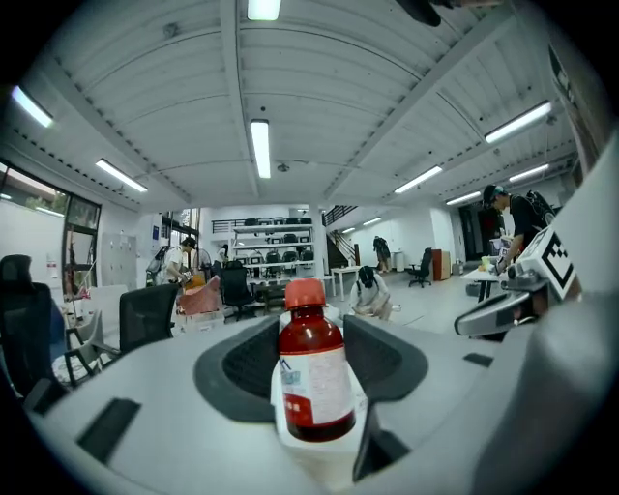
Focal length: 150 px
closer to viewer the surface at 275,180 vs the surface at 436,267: the surface at 275,180
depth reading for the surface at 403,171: 9 feet
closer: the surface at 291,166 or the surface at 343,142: the surface at 343,142
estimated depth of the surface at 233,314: 8 feet
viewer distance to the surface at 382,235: 20 feet
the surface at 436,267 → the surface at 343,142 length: 15 feet
